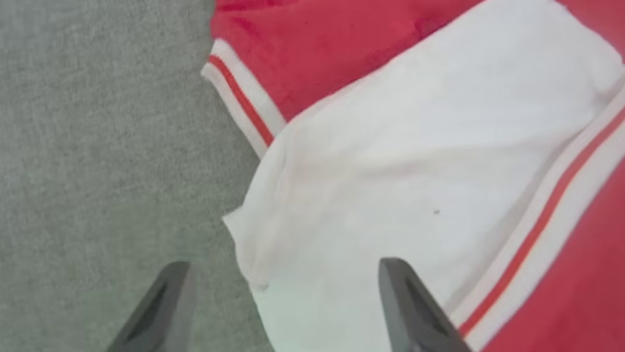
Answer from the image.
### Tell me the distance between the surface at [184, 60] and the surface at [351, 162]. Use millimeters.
80

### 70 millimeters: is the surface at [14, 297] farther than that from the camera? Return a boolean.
True

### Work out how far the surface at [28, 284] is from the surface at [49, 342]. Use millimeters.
24

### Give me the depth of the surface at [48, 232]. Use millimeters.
177

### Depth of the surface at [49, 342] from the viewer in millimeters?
171

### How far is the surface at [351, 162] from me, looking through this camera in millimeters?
171

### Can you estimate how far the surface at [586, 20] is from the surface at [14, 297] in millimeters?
248

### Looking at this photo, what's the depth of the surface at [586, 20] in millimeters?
187

